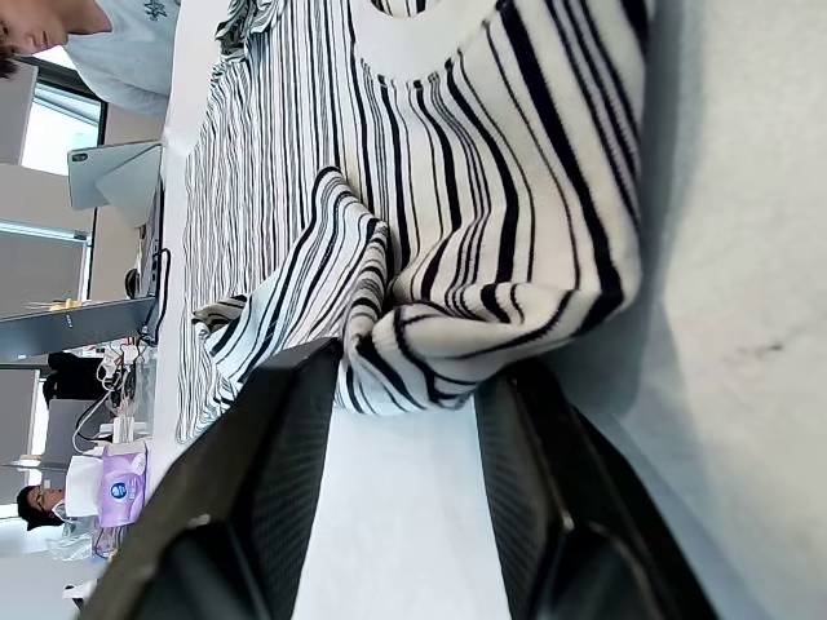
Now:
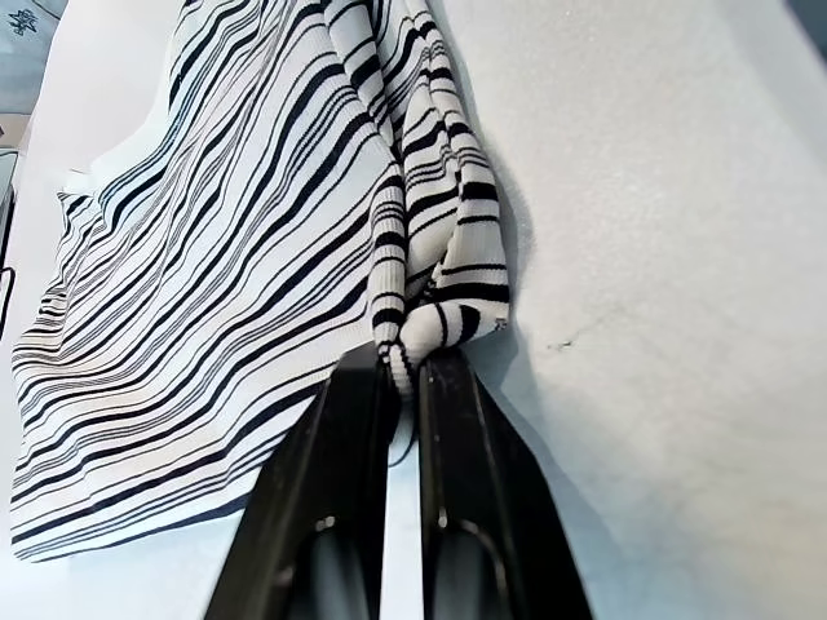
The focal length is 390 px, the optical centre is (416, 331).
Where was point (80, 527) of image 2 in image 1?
hidden
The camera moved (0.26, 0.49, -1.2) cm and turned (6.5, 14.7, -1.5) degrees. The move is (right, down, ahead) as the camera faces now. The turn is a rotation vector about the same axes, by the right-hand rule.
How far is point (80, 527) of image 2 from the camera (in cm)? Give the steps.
In image 1: hidden, so can't triangulate
Depth ≈ 18.1 cm
